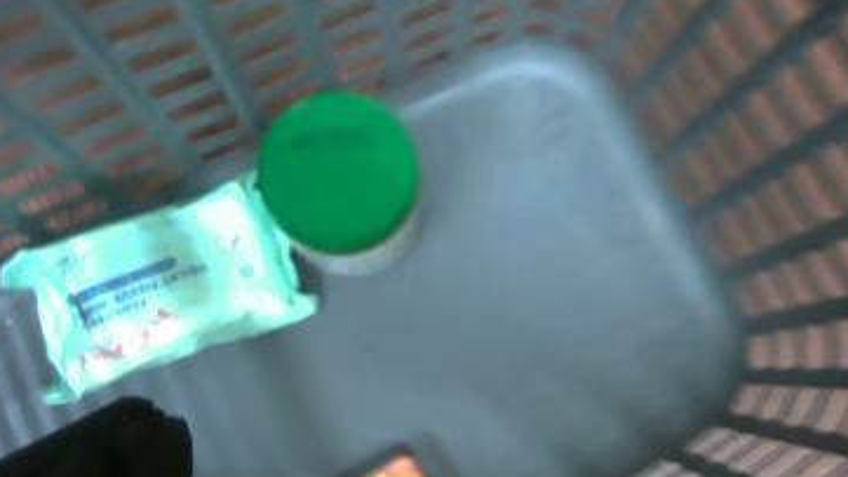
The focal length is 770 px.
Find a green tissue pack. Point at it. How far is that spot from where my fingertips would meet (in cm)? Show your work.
Where the fingertips would meet: at (529, 446), depth ≈ 9.5 cm
Green tissue pack: at (167, 283), depth ≈ 34.9 cm
Forward = object depth - fingertip depth = 34.9 - 9.5 = 25.4 cm
Right of the fingertips ≈ -16.9 cm
Down from the fingertips ≈ 1.5 cm
Total distance = sqrt(forward^2 + right^2 + down^2) = sqrt(25.4^2 + (-16.9)^2 + 1.5^2) = 30.5 cm
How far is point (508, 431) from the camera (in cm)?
37.9
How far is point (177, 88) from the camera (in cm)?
30.5
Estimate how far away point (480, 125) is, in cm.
41.6
